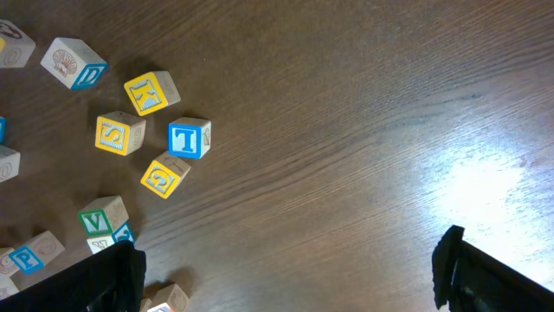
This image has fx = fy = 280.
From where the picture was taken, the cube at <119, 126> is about 25.3 cm away.
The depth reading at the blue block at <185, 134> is 25.2 cm.
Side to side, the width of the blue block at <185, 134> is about 3.0 cm.
